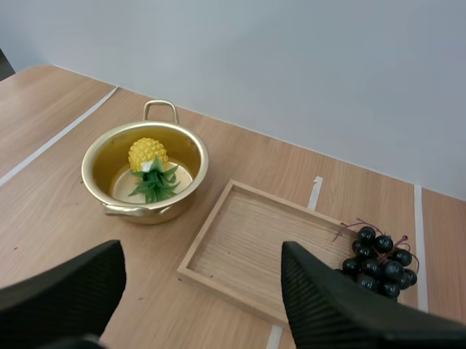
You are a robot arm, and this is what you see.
> Confirm or deny: the gold pot near <105, 159> is wider than 0.1 m.
A: No B: Yes
B
> What is the true 3D distance from the gold pot near <105, 159> to the wooden tray near <234, 256>?
A: 0.230 m B: 0.134 m
A
